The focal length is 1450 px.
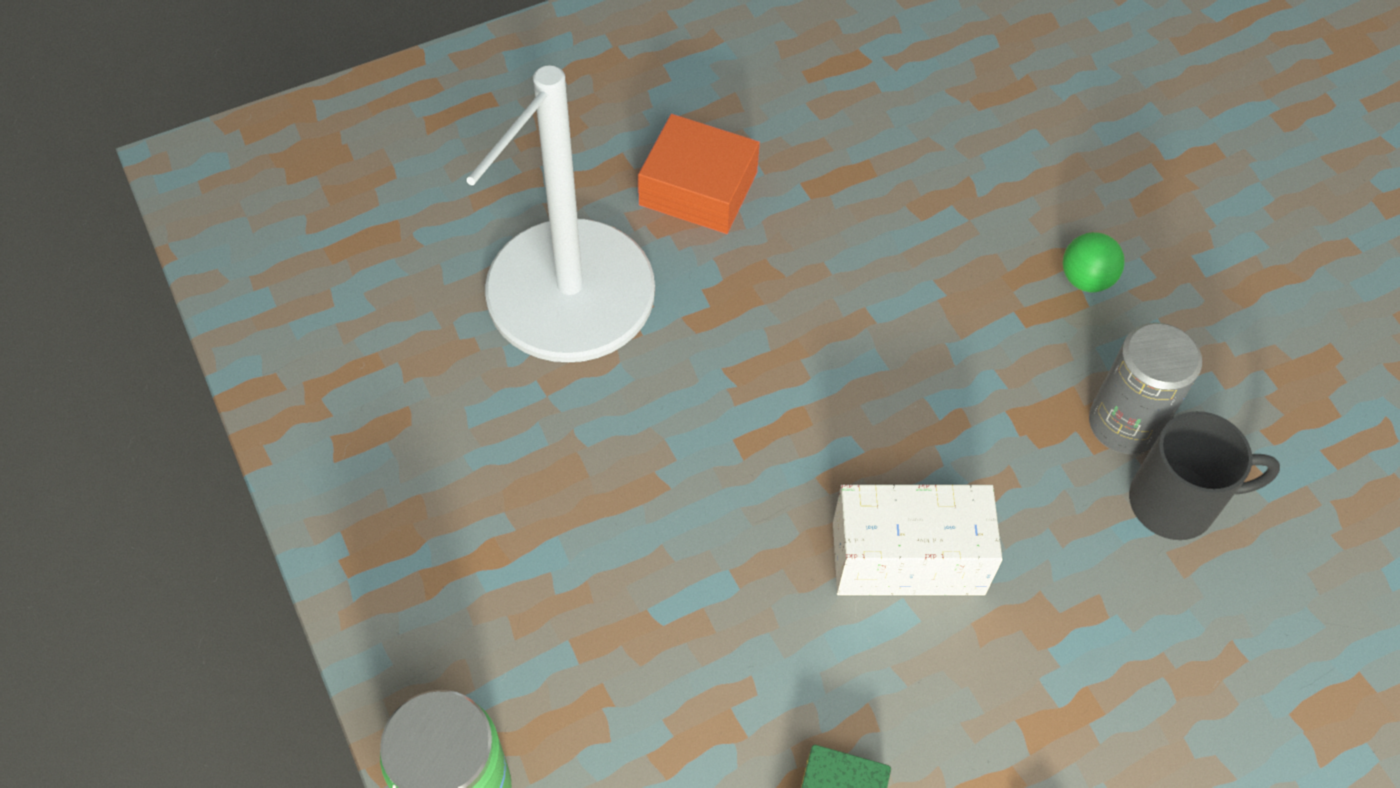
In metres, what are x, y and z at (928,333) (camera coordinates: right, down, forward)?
(0.215, -0.057, 1.360)

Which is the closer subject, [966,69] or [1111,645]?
[1111,645]

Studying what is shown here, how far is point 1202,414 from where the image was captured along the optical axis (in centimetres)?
121.4

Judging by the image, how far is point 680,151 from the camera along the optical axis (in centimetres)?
140.4

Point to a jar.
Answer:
(442, 745)

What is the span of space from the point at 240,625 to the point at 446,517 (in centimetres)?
104.3

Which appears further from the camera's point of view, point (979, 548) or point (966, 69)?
point (966, 69)

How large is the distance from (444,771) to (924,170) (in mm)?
776

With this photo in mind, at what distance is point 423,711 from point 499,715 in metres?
0.137

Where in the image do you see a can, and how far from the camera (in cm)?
(1144,387), 120.3 cm

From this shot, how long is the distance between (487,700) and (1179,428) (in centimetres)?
62.3

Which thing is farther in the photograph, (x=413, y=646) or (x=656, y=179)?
(x=656, y=179)

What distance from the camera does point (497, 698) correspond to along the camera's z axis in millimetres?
1172

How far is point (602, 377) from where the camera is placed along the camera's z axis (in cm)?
132.8

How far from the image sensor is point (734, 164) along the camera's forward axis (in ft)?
4.582

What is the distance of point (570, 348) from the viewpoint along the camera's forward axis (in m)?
1.327

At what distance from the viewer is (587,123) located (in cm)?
148.2

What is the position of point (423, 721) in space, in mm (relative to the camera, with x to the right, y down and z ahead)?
(-197, 234, 1033)

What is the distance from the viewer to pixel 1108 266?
4.407 ft
